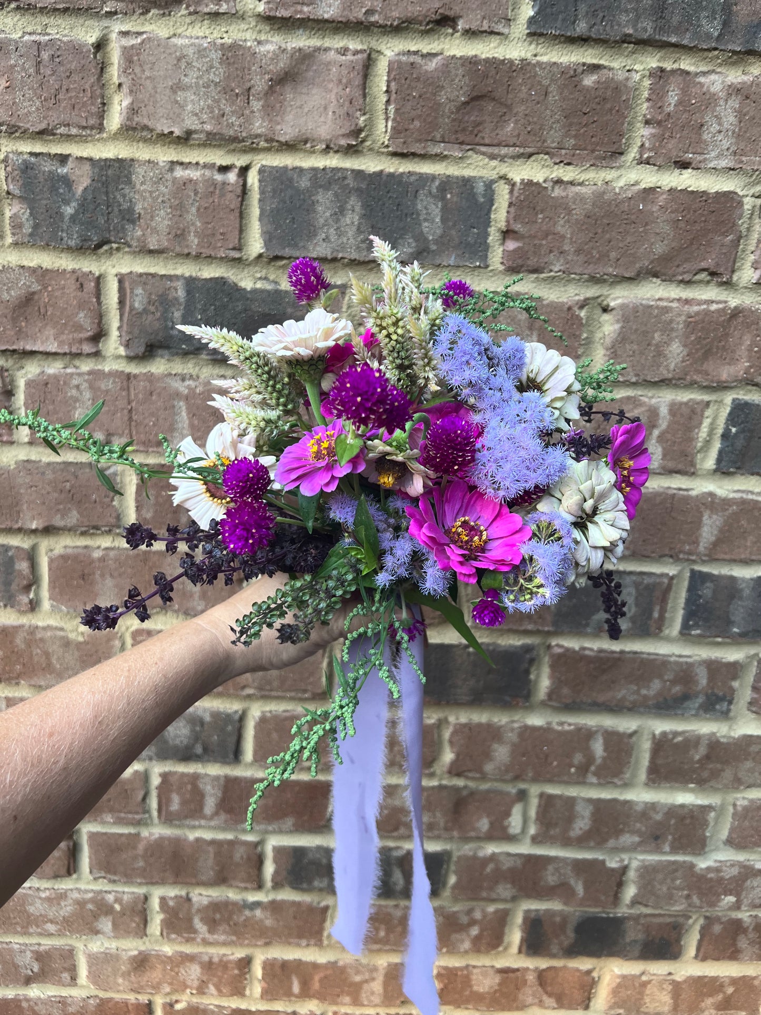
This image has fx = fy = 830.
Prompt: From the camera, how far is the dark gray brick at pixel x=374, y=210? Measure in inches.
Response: 26.0 inches

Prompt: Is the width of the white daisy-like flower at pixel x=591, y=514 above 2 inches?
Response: yes

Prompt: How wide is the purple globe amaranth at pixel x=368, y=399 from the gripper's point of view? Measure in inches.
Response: 1.3 inches

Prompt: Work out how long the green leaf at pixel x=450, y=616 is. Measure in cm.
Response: 7.2 centimeters

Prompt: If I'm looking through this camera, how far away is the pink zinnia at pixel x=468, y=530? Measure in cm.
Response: 49.6 centimeters

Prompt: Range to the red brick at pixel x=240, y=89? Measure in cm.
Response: 63.9 centimeters

